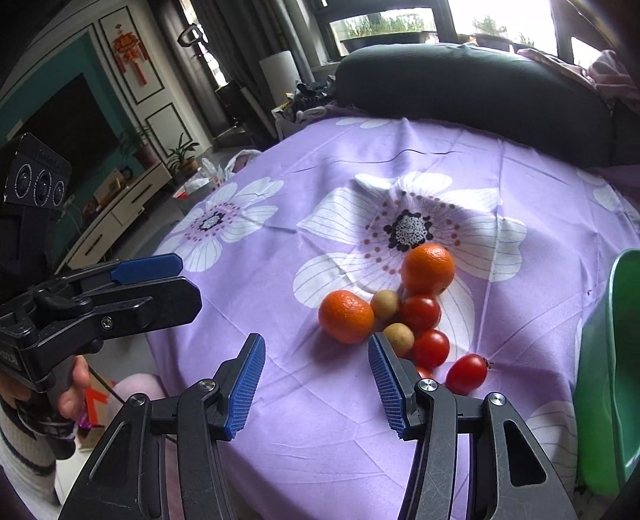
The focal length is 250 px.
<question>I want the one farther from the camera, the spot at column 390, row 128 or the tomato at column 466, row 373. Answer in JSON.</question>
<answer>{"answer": "spot at column 390, row 128"}</answer>
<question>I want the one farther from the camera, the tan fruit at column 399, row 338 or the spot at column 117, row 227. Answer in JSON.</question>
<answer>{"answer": "spot at column 117, row 227"}</answer>
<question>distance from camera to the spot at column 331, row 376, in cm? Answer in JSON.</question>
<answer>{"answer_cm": 16.9}</answer>
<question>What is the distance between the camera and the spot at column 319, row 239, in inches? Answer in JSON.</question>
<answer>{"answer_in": 9.7}</answer>
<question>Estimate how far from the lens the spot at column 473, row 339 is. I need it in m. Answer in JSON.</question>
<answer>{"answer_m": 0.161}</answer>
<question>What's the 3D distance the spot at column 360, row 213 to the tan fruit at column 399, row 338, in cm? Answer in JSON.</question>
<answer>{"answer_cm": 15.6}</answer>
